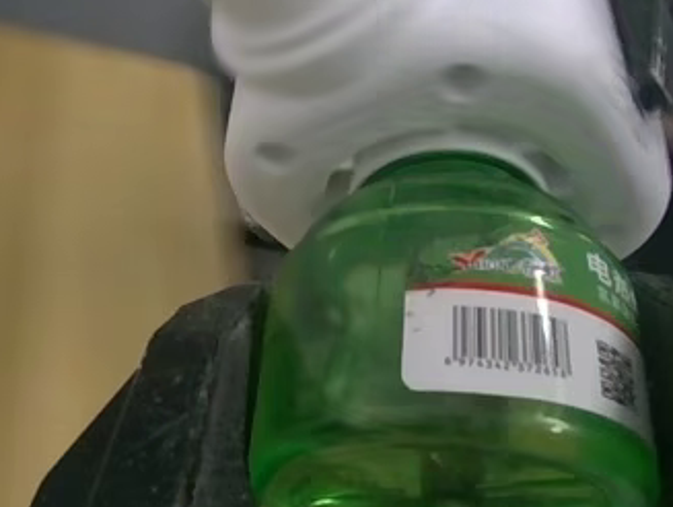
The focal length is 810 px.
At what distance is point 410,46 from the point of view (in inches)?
3.39

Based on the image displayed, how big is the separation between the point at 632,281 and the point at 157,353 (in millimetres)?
49

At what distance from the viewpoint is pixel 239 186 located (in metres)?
0.106

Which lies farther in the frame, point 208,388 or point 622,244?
point 622,244

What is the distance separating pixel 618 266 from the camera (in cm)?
8.2

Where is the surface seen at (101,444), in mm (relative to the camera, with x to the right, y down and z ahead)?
(-19, 15, 67)

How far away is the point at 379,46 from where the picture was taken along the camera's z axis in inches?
3.43

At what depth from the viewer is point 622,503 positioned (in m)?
0.076

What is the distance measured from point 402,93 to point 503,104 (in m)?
0.011

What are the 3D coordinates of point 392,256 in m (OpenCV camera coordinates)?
(0.006, 0.000, 0.082)

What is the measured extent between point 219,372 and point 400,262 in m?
0.021

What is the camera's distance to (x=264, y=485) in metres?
0.076

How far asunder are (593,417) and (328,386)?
0.077 ft

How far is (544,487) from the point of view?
0.248ft

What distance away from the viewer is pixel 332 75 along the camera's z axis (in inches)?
3.57

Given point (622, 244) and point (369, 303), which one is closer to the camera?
point (369, 303)

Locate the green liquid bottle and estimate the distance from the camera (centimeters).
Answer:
(470, 388), 6.8 centimeters
